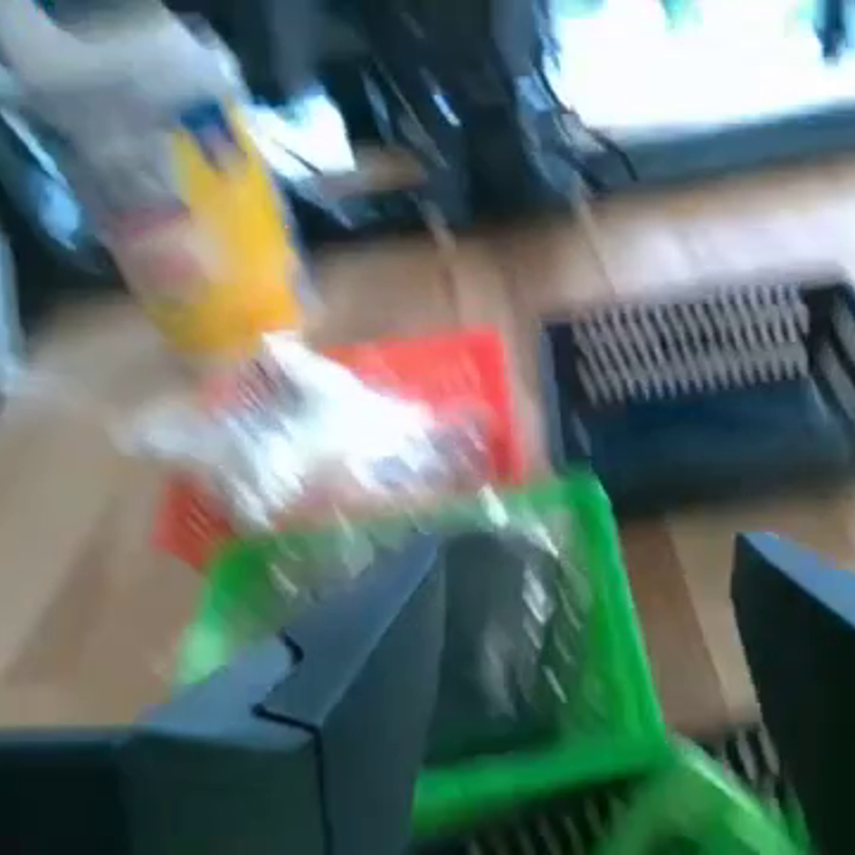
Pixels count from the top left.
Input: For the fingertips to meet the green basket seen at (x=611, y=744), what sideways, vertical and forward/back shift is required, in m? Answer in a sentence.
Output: To touch the green basket seen at (x=611, y=744), the robot must shift its gripper 0.013 m to the right, 0.107 m down and 0.078 m forward.
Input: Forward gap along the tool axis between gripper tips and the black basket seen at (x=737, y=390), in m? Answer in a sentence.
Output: Along the gripper's pointing direction, the black basket seen at (x=737, y=390) lies ahead of the fingertips by 0.289 m.
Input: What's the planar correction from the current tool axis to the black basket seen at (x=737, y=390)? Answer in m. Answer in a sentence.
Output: The in-plane displacement from the gripper axis to the black basket seen at (x=737, y=390) amounts to 0.099 m to the right and 0.068 m down.
